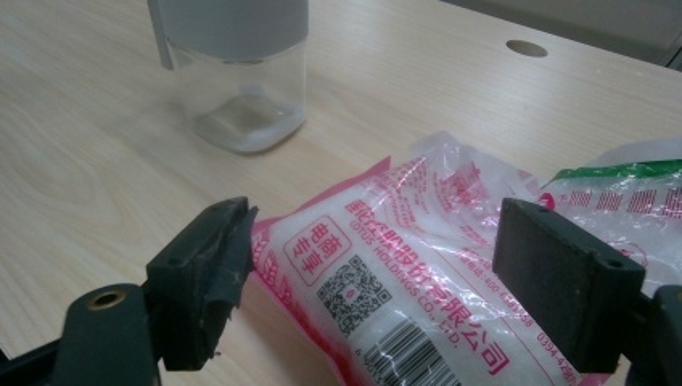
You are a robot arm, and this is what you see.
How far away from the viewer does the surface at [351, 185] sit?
6.7 in.
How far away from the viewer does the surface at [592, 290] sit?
2.5 in.
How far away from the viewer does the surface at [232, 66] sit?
7.8 in.
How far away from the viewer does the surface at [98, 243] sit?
7.3 in.
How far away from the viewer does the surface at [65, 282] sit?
6.6 in.
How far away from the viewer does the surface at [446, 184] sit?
7.3 in.
